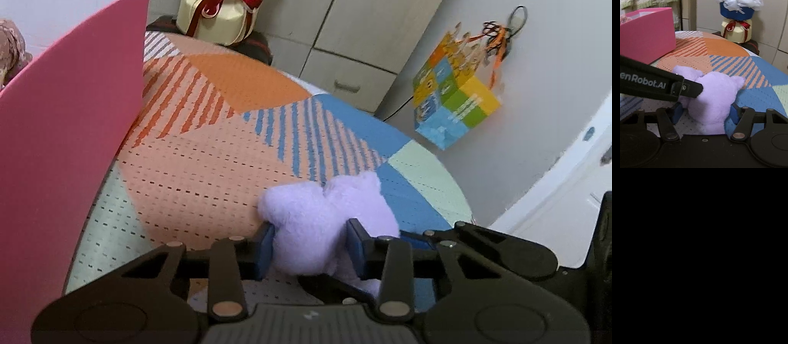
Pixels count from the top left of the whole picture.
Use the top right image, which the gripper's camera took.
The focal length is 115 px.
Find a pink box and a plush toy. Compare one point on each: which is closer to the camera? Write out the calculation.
Pink box: at (641, 42), depth ≈ 20.1 cm
Plush toy: at (715, 96), depth ≈ 13.4 cm
Compare the depths: 13.4 < 20.1
Closer to the camera: plush toy
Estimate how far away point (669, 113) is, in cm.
9.8
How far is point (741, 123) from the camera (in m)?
0.07
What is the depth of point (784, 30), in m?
0.60
